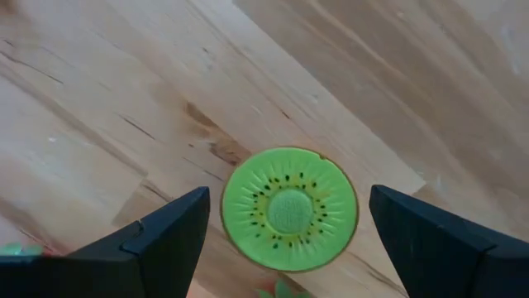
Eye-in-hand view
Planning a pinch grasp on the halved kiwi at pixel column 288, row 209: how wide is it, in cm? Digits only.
4.9

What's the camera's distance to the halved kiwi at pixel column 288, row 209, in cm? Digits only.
9.8

